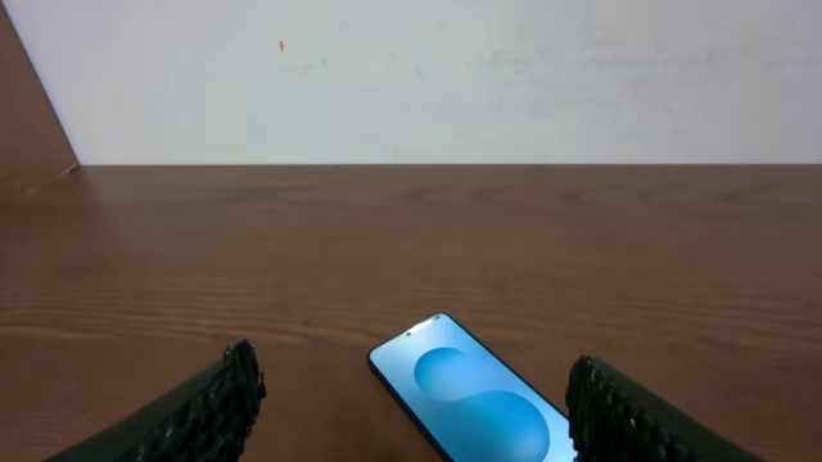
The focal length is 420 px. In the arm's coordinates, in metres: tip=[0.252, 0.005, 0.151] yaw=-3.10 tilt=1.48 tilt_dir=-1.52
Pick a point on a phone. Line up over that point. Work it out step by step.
Phone: at (486, 419)
Where the gripper would land: below the image
Error right in the image ≈ 0.042 m
Error up in the image ≈ 0.096 m
Image right, in the arm's axes = (cos(yaw), sin(yaw)) = (cos(-3.10), sin(-3.10)) = (-0.999, -0.042)
Image up, in the arm's axes = (-sin(yaw), cos(yaw)) = (0.042, -0.999)
Move = error right × image right + error up × image up = 0.042 × (-0.999, -0.042) + 0.096 × (0.042, -0.999) = (-0.038, -0.098) m
New position = tip + move = (0.252, 0.005) + (-0.038, -0.098) = (0.214, -0.093) m
Distance to move = √((-0.038)² + (-0.098)²) = 0.105 m
Lined up already (within 0.02 m)? 0.105 ≥ 0.02, so no
